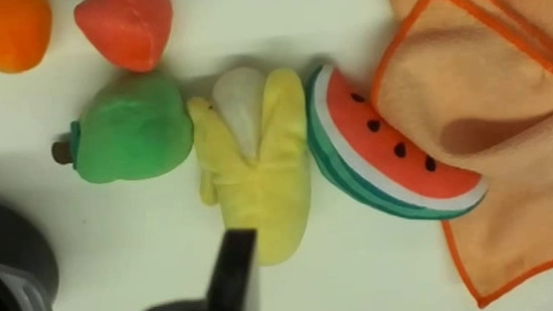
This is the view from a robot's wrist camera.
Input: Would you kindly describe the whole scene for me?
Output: Several soft toy fruits lie on a white surface, including a peeled banana, a watermelon slice and a green one with a brown stem. Part of a red toy and part of an orange one are visible at the top left, and an orange cloth with a brighter orange edge lies on the right. Some dark, blurry parts show at the bottom and lower left of the view.
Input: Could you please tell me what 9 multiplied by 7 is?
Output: Nine multiplied by seven is 63.
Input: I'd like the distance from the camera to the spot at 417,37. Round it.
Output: approx. 43 cm
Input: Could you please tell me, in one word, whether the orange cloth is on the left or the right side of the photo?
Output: Right
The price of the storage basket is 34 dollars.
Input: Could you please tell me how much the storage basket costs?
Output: The storage basket costs 34 dollars.
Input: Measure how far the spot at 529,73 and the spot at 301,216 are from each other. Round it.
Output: approx. 16 cm
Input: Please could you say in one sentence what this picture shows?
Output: The picture shows a group of colourful plush fruit toys on a white surface beside an orange cloth.
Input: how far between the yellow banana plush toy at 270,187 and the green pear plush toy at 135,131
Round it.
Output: approx. 9 cm
